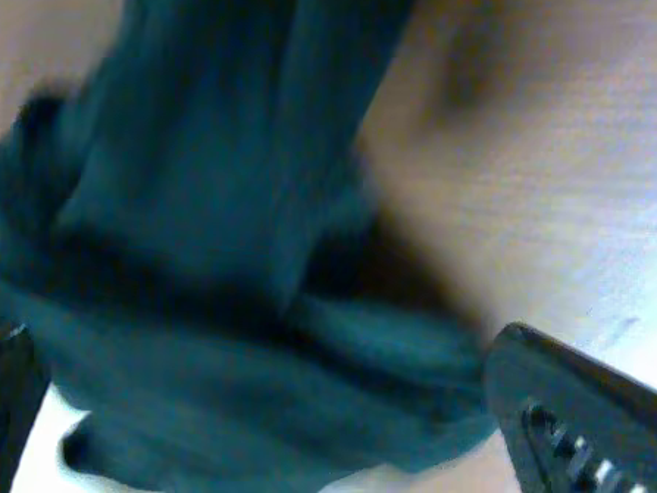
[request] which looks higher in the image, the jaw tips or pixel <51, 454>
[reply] The jaw tips.
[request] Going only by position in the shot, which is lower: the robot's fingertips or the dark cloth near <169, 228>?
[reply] The robot's fingertips.
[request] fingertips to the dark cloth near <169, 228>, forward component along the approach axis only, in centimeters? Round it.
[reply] 7
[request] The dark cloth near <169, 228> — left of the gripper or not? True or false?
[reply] True.
